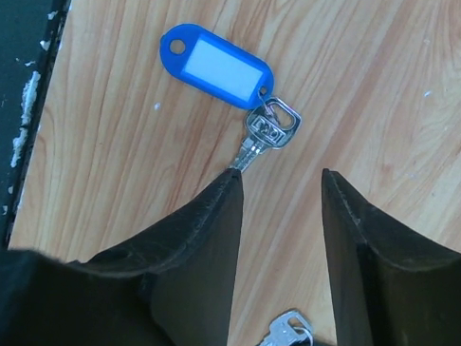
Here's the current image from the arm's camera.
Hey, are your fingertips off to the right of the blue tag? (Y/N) Y
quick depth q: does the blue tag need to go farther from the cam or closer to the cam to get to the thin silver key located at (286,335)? Farther
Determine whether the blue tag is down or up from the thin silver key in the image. Up
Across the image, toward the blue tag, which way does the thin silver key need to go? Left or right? Left
